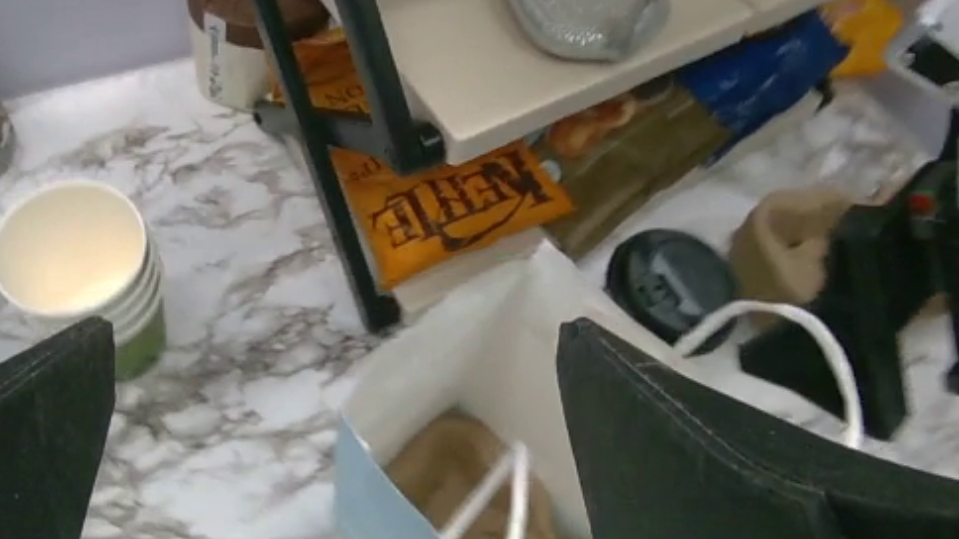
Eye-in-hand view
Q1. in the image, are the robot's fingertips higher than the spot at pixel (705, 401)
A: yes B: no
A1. A

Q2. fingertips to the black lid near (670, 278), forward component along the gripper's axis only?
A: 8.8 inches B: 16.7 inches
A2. A

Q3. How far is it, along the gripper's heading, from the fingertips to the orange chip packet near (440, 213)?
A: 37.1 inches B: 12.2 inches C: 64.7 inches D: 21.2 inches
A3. B

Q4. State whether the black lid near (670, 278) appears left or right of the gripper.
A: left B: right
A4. B

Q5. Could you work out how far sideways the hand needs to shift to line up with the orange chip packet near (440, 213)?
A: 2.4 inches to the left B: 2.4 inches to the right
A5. B

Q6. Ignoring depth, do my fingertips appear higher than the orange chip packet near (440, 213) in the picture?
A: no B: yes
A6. A

